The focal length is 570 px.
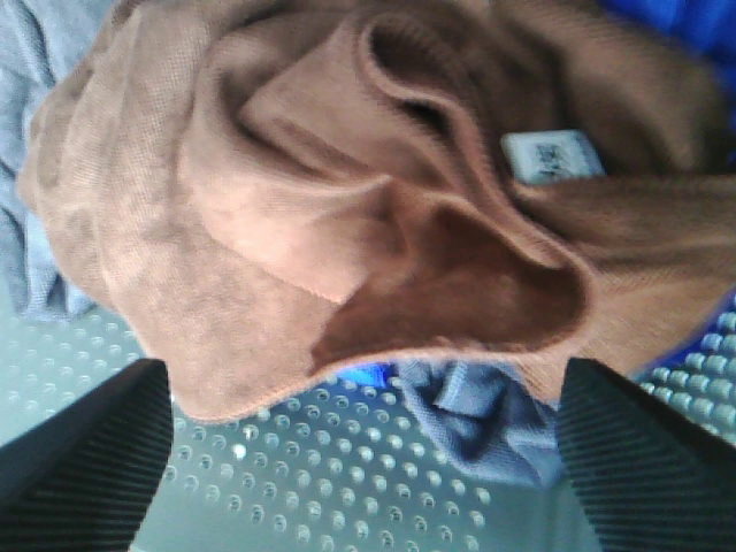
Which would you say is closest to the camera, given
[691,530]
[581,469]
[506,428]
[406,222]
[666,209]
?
[691,530]

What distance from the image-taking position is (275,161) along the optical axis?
0.173m

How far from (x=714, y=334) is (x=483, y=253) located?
0.088 meters

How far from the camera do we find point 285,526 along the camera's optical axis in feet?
0.737

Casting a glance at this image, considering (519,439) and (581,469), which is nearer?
(581,469)

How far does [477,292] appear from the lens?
0.539 ft

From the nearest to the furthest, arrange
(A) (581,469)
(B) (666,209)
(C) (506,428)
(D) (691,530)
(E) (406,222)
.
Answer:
(D) (691,530), (A) (581,469), (B) (666,209), (E) (406,222), (C) (506,428)

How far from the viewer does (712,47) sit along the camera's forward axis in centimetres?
13.8

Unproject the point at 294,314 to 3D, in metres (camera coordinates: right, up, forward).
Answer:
(-0.030, -0.027, 0.237)

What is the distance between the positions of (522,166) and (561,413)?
6.2 cm

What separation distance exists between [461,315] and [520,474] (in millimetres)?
109

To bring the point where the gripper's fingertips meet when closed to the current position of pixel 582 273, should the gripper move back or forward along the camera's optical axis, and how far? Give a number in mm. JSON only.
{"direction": "forward", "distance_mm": 26}

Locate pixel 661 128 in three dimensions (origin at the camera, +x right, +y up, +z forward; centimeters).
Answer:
(7.1, 2.9, 13.7)

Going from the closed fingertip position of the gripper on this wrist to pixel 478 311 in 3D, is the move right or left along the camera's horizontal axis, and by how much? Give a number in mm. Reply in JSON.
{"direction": "right", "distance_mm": 32}

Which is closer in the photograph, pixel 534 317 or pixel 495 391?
pixel 534 317

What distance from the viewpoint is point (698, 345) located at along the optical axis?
0.647 feet

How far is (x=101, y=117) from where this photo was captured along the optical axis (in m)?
0.178

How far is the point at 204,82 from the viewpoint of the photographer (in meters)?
0.164

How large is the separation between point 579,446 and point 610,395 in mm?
17

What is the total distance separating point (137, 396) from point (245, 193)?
9.0 centimetres

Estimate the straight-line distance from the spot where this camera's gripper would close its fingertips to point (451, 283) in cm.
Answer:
5.9

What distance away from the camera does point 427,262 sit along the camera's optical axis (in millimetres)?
177

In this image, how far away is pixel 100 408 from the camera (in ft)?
0.305

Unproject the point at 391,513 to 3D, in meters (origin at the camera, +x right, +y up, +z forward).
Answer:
(0.010, -0.106, 0.230)

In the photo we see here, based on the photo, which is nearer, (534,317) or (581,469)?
(581,469)

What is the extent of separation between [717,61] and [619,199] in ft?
0.131

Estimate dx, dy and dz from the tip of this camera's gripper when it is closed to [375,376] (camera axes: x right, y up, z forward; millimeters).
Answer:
(5, -27, 145)
